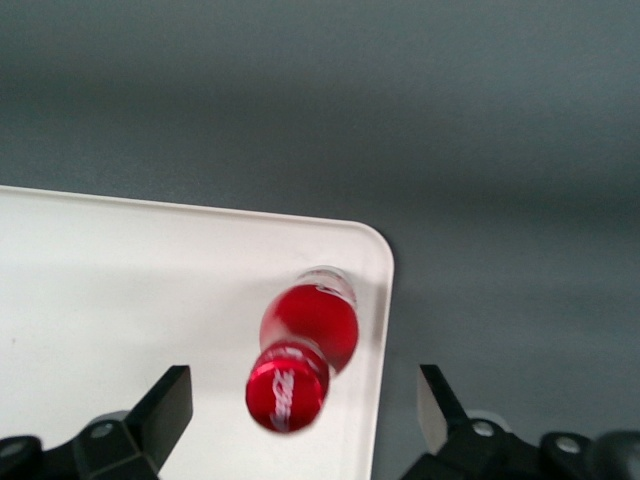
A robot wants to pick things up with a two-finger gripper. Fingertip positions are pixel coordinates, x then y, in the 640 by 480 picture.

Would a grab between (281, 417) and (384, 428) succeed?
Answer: No

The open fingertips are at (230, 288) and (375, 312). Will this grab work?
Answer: No

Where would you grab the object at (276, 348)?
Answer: [[235, 345], [354, 380]]

